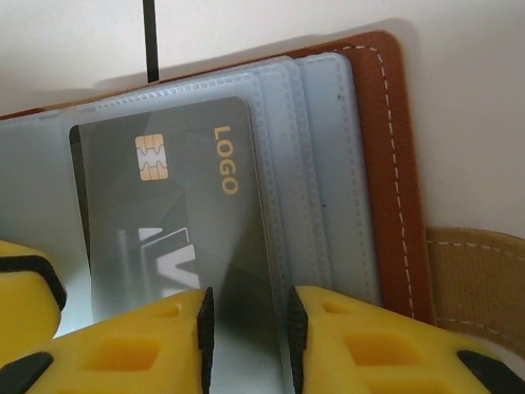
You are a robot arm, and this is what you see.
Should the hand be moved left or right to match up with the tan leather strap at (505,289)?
right

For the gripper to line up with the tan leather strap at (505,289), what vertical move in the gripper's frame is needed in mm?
14 millimetres up

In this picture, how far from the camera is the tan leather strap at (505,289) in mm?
80 millimetres

